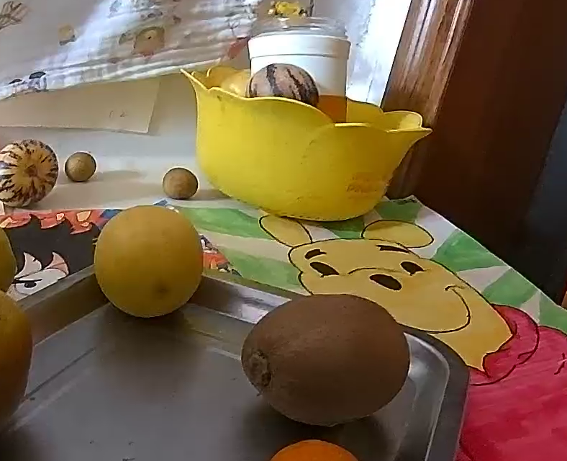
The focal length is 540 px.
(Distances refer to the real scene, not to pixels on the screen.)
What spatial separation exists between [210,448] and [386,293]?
8.08 inches

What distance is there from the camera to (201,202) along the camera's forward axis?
1.472ft

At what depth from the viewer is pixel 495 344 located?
32.0 cm

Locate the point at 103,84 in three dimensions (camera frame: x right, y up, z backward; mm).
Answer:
(-171, 146, -488)

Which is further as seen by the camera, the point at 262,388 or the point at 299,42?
the point at 299,42

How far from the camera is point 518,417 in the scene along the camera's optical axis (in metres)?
0.247

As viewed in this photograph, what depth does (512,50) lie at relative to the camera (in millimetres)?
536

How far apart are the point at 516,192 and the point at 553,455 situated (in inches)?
18.96

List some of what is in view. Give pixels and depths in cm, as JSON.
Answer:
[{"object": "round yellow fruit", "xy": [146, 261], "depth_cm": 24.2}, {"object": "kiwi", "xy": [327, 359], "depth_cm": 18.2}]

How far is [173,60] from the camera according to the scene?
19.36 inches

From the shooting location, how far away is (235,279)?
0.941 ft

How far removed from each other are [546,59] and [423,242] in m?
0.311

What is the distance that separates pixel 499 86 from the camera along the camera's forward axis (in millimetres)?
549

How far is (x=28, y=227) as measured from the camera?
1.106 feet

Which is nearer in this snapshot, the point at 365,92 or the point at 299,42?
the point at 299,42

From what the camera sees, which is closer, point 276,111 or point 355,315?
point 355,315

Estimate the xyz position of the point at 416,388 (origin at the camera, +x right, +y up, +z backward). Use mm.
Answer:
(60, -70, -229)

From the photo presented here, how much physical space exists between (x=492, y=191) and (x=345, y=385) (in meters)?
0.506
